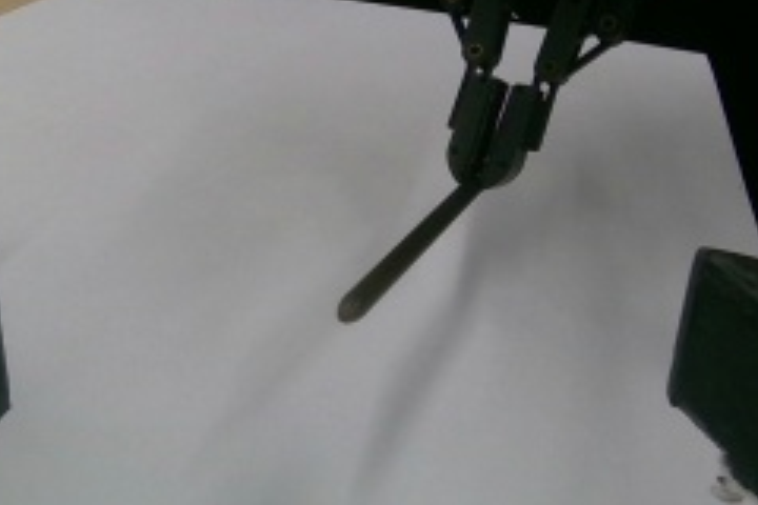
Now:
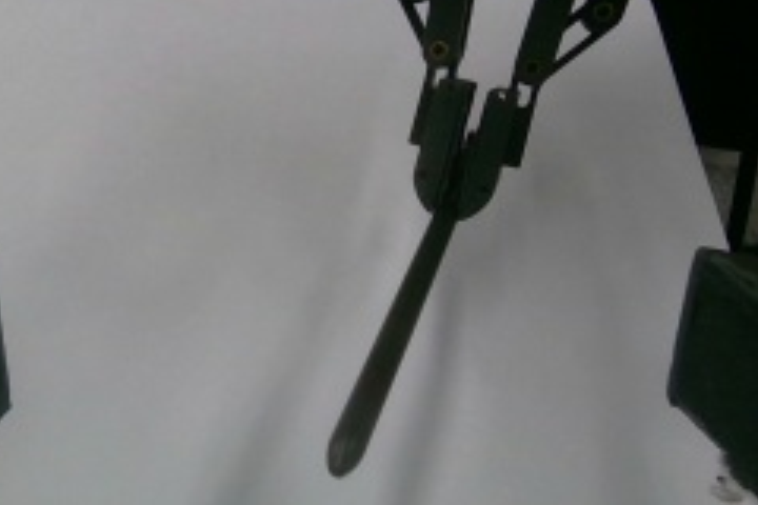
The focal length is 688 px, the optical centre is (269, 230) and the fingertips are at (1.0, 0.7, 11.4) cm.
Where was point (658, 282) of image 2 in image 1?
[669, 290]
